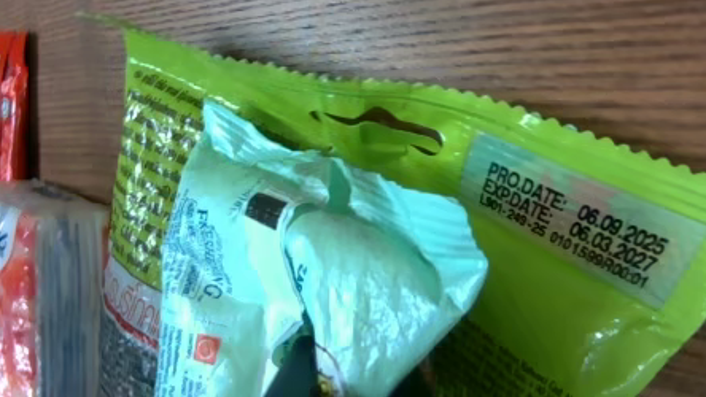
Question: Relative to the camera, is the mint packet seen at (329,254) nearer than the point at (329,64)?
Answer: Yes.

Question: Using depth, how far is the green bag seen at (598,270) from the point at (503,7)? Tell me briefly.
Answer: Straight-line distance, the green bag seen at (598,270) to the point at (503,7): 5.5 cm.

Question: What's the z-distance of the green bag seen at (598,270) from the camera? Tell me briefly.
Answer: The range from the camera to the green bag seen at (598,270) is 9.1 cm.

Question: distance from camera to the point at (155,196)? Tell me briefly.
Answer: Relative to the camera, the point at (155,196) sits at a depth of 12.8 cm.

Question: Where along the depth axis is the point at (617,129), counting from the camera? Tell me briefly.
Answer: The point at (617,129) appears at a camera distance of 9.5 cm.

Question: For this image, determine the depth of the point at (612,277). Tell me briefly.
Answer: The point at (612,277) appears at a camera distance of 9.0 cm.

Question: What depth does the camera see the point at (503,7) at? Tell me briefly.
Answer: The depth of the point at (503,7) is 10.3 cm.

